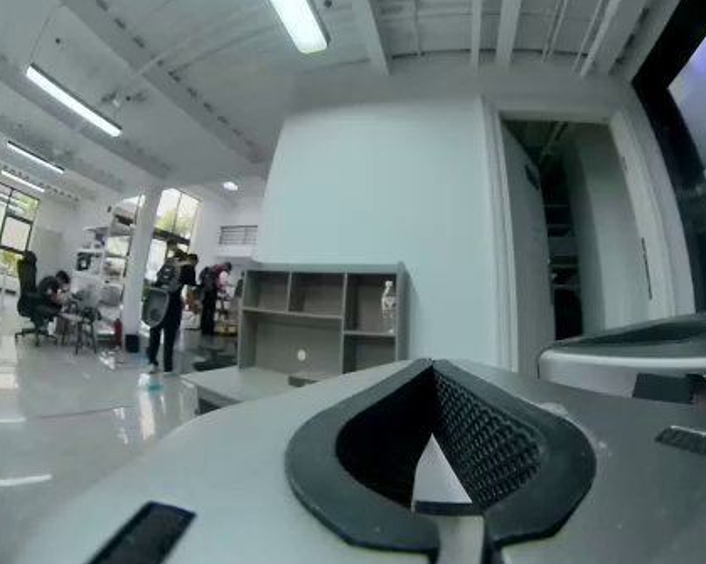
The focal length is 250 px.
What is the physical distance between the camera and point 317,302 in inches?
55.70

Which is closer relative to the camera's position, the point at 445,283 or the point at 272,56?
the point at 445,283

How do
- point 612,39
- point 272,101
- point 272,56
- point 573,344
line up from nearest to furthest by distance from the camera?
point 573,344, point 612,39, point 272,56, point 272,101

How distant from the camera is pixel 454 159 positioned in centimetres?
121.2

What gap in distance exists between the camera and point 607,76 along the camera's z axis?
820mm

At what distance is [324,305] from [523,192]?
54.80 inches

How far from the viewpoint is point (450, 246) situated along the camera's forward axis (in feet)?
3.884

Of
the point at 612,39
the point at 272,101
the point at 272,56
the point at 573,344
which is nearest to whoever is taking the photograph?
the point at 573,344

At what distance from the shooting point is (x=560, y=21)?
0.709 meters

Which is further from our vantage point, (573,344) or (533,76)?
(533,76)

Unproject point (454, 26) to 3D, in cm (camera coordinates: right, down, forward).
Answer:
(54.6, -165.5, 105.8)

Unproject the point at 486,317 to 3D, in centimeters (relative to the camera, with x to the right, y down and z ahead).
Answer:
(60.9, 18.5, 109.4)

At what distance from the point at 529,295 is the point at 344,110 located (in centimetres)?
169.7

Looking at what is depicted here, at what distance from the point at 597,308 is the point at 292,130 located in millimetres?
2767

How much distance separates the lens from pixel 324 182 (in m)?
1.493

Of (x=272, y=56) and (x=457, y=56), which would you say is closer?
(x=457, y=56)

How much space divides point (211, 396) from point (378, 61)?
210.7 centimetres

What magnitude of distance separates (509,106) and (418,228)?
977mm

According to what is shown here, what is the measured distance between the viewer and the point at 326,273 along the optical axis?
1.291m

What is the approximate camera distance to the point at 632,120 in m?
0.762

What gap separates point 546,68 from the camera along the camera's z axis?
101.0 centimetres

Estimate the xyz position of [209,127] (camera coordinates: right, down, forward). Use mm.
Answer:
(-1616, -1536, 2381)

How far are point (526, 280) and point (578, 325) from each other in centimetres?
137.6
